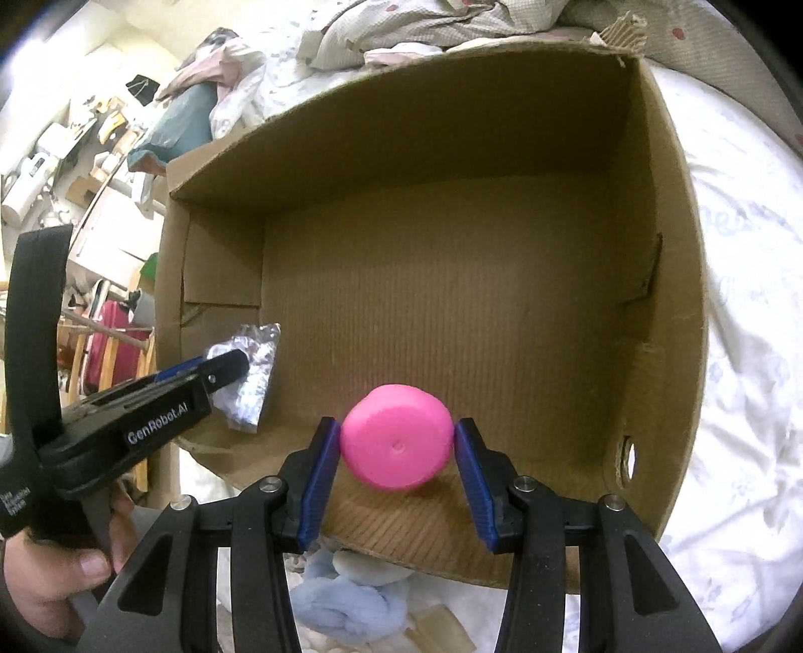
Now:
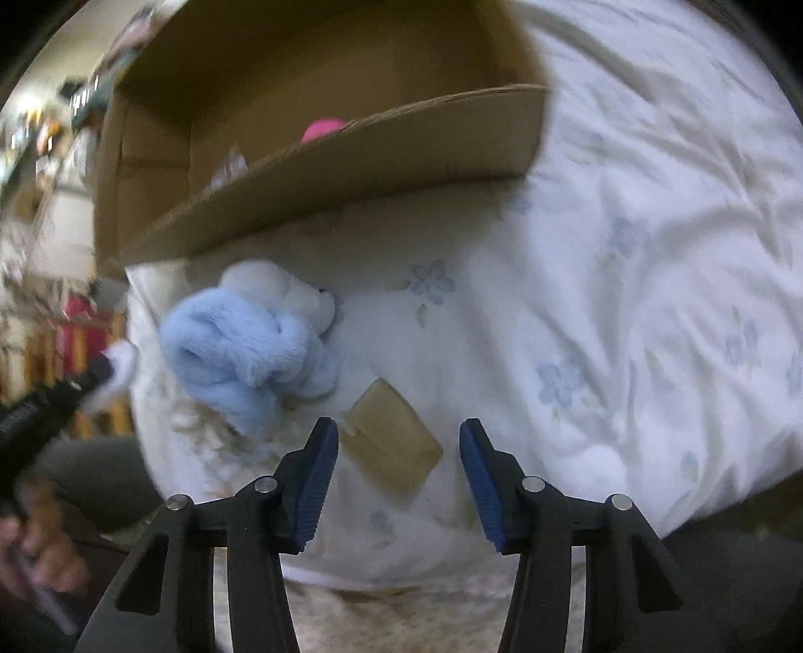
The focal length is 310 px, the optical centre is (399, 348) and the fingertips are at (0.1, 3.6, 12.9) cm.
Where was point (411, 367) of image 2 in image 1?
[467, 601]
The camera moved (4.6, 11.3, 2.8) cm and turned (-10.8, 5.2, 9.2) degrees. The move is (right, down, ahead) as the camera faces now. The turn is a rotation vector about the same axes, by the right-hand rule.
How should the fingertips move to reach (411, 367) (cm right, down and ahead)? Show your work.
In image 1: (467, 601)
Lens distortion: too large to triangulate
Estimated depth ≈ 14.4 cm
Right of the camera = (x - centre x) × depth / focal length = (411 - 399) × 14.4 / 310 = 0.6 cm
Down from the camera = (y - centre y) × depth / focal length = (367 - 348) × 14.4 / 310 = 0.9 cm
Offset = (right, down, depth) - fingertips = (0.6, 0.9, 14.4) - (0.1, 3.6, 12.9) = (0.5, -2.7, 1.5) cm
Between the fingers? no
